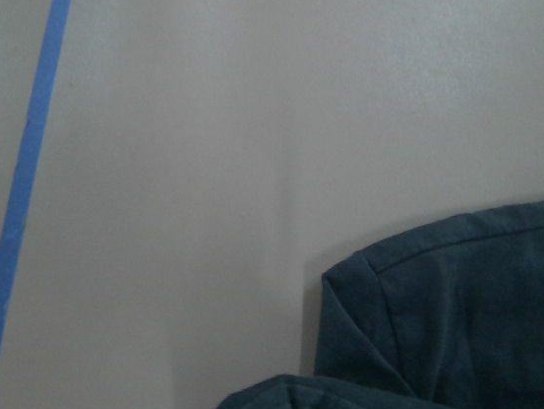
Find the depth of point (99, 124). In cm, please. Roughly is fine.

22cm

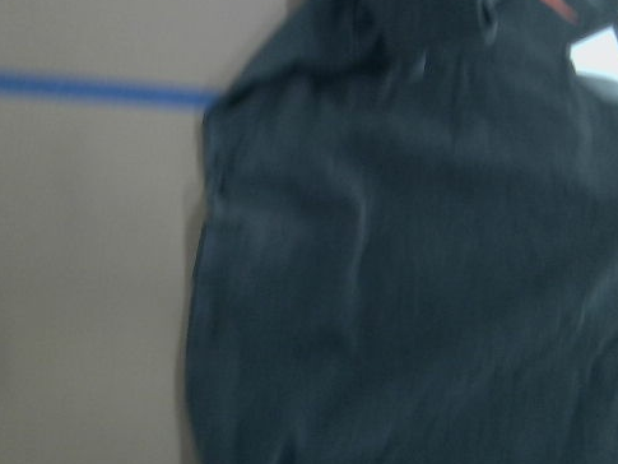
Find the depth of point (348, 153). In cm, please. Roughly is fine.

27cm

